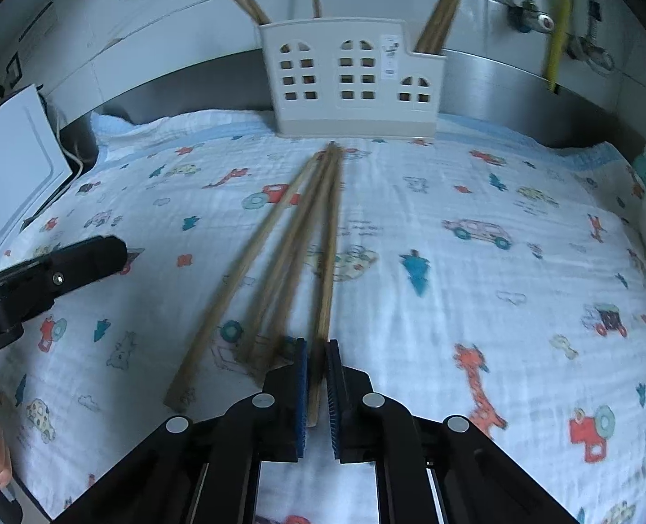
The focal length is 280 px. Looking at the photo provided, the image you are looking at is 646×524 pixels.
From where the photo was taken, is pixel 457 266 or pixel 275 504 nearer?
pixel 275 504

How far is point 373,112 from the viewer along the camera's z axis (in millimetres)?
268

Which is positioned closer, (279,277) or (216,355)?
(216,355)

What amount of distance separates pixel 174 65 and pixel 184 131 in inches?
5.07

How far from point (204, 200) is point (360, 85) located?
0.638ft

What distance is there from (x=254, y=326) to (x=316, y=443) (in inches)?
2.64

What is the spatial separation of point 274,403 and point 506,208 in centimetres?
22.8

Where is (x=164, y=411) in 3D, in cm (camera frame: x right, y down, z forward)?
(-8.0, 7.4, 10.7)

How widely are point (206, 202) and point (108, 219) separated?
0.131 metres

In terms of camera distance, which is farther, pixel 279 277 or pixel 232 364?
pixel 279 277

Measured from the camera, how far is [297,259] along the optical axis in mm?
166

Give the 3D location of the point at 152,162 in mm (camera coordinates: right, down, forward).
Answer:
(-236, -144, 316)

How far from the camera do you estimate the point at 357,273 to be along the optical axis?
0.515 feet

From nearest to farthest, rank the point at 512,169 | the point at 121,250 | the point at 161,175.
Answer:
1. the point at 121,250
2. the point at 512,169
3. the point at 161,175

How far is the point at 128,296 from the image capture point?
6.21 inches

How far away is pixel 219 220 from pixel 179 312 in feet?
0.275

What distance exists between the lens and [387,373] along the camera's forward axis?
117 mm

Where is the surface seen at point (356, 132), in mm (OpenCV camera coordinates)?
(38, -148, 288)

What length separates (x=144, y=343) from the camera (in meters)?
0.134

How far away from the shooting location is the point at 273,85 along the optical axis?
25.6 centimetres

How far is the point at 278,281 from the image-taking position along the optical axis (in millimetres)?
157

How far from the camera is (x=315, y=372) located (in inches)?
4.64

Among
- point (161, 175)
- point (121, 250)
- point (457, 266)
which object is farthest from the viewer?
point (161, 175)
